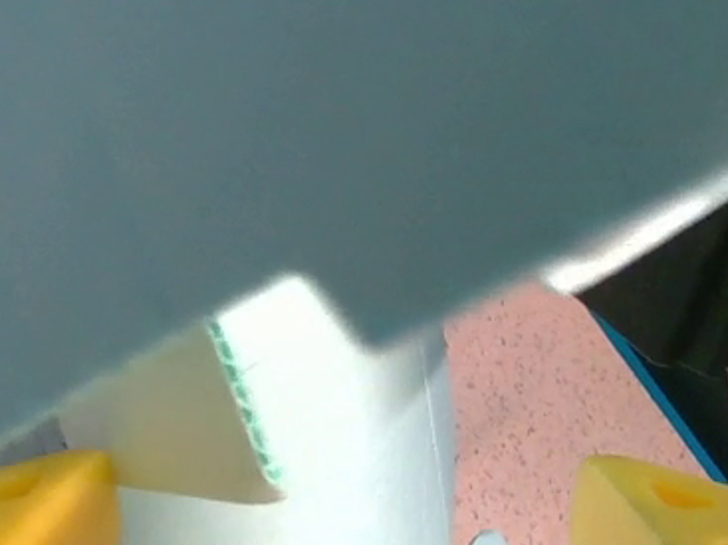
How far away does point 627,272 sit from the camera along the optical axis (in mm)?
191

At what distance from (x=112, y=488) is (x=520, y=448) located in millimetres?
321

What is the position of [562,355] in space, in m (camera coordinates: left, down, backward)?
(-0.122, 0.051, -0.487)

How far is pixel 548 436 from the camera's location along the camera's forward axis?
1.367 ft

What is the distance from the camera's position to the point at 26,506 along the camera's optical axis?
2.99 inches

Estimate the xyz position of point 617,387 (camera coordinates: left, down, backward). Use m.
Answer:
(-0.165, 0.074, -0.517)

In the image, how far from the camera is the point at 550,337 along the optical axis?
19.25 inches

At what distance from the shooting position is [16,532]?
71 mm

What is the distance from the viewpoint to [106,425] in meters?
0.089

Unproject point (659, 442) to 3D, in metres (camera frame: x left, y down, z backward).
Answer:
(-0.190, 0.109, -0.515)

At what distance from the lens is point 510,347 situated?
446 millimetres

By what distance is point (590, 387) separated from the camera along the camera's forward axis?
48.8 centimetres

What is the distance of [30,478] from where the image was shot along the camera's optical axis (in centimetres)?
8.3
